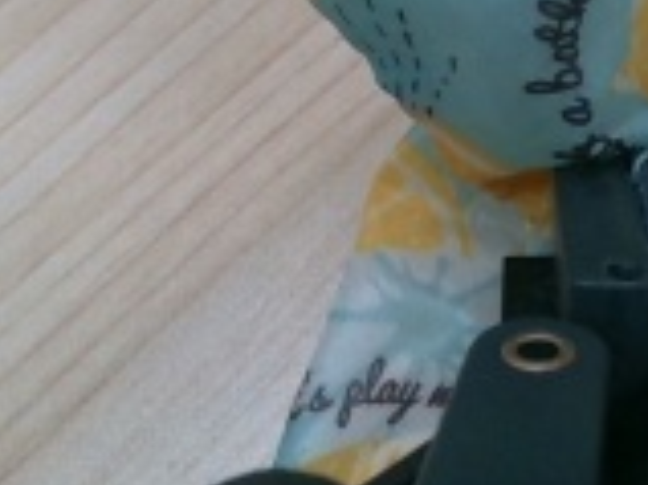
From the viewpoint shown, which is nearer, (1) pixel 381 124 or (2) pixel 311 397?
(2) pixel 311 397

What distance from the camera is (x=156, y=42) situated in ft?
0.49

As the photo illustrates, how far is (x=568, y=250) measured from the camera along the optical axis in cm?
8.0

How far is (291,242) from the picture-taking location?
13.2 cm

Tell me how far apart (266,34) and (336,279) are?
42 mm

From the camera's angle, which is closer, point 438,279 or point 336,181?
point 438,279

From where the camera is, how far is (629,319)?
0.08m

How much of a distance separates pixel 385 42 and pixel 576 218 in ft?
0.10

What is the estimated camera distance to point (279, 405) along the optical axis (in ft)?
0.41

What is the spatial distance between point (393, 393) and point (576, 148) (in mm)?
33

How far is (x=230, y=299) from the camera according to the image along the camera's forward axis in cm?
13.2

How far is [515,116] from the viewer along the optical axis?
9.6cm

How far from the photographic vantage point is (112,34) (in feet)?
0.50

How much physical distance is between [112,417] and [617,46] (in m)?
0.08

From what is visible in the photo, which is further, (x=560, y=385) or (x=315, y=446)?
(x=315, y=446)

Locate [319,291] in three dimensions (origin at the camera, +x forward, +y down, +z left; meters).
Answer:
(0.128, 0.007, 0.000)

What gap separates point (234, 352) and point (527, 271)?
51mm

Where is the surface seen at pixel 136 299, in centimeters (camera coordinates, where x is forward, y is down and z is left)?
(13.6, 0.8, 2.5)

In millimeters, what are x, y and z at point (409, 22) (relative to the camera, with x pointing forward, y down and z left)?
(95, -24, -9)

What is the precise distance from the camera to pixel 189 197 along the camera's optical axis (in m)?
0.14

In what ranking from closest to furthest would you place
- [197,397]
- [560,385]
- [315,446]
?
[560,385]
[315,446]
[197,397]

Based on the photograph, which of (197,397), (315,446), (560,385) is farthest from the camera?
(197,397)
